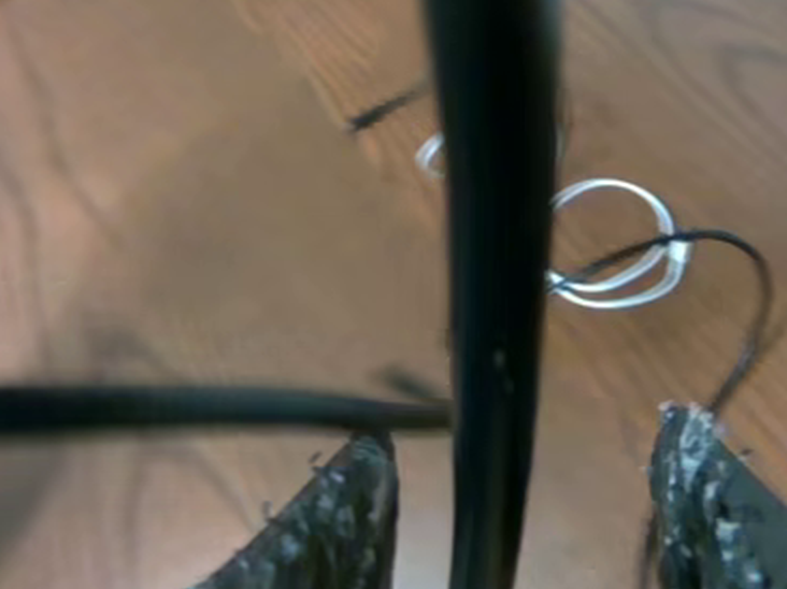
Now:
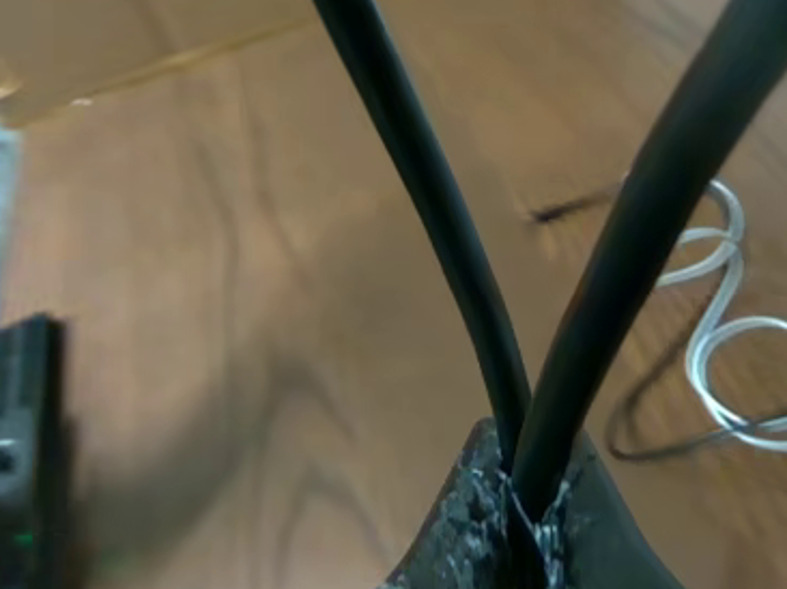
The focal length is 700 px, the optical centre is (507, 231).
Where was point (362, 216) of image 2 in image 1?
[168, 158]
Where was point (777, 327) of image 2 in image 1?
[607, 186]
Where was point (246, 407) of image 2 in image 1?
[67, 388]
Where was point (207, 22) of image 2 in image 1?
out of view
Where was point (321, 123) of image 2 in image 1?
[110, 66]
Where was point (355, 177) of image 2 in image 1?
[156, 118]
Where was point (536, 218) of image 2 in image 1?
[354, 124]
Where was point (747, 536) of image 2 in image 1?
[600, 399]
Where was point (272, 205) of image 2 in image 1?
[66, 166]
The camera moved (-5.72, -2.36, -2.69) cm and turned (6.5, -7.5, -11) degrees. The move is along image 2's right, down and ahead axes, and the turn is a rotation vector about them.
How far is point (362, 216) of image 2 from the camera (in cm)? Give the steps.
In image 1: (168, 158)
Lens distortion: small
Corrected for the turn = (168, 158) rotated by (-6.5, 7.5, 11) degrees = (288, 188)
Shift in x = 288 - 362 = -74 px
Pixels from centre = 288 - 507 = -219 px
Depth = (focal length · move right - pixels from centre · move ahead) / shift = (700 · (-5.72) - (-219) · (-2.69)) / (-74) = (-4004 - 589.11) / (-74) = -4593.11 / (-74) = 62.1 cm
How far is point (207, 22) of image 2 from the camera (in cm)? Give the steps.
In image 1: out of view, so can't triangulate
Depth ≈ 83.0 cm
